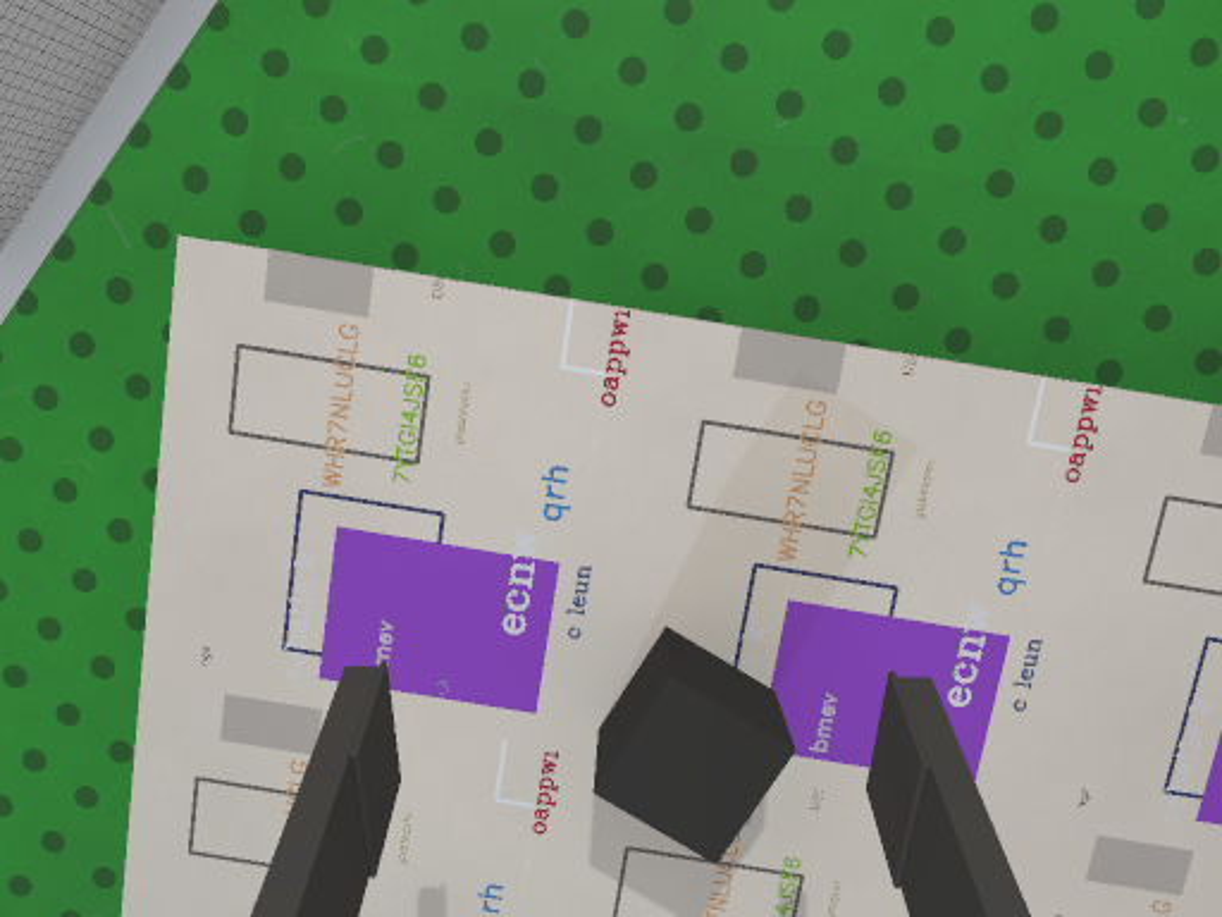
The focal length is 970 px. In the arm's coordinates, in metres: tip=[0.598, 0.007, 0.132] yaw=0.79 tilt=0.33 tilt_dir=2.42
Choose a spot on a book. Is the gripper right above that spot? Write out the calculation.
Book: pixel (624, 519)
Where the gripper would land: (635, 597)
Error right in the picture ≈ -0.002 m
Error up in the picture ≈ 0.015 m
Picture right, in the arm's axes = (cos(yaw), sin(yaw)) = (cos(0.79), sin(0.79)) = (0.704, 0.710)
Picture up, in the arm's axes = (-sin(yaw), cos(yaw)) = (-0.710, 0.704)
Move = error right × picture right + error up × picture up = -0.002 × (0.704, 0.710) + 0.015 × (-0.710, 0.704) = (-0.012, 0.009) m
Goal = tip + move = (0.598, 0.007) + (-0.012, 0.009) = (0.586, 0.016) m
Distance to move = √((-0.012)² + 0.009²) = 0.015 m
Lined up (within 0.02 m)? 0.015 < 0.02, so yes
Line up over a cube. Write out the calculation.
Cube: pixel (690, 746)
Where the gripper would land: (635, 597)
Error right in the picture ≈ 0.010 m
Error up in the picture ≈ -0.017 m
Picture right, in the arm's axes = (cos(yaw), sin(yaw)) = (cos(0.79), sin(0.79)) = (0.704, 0.710)
Picture up, in the arm's axes = (-sin(yaw), cos(yaw)) = (-0.710, 0.704)
Move = error right × picture right + error up × picture up = 0.010 × (0.704, 0.710) + (-0.017) × (-0.710, 0.704) = (0.019, -0.005) m
Goal = tip + move = (0.598, 0.007) + (0.019, -0.005) = (0.617, 0.002) m
Distance to move = √(0.019² + (-0.005)²) = 0.01965 m
Lined up already (within 0.02 m)? 0.01965 < 0.02, so yes
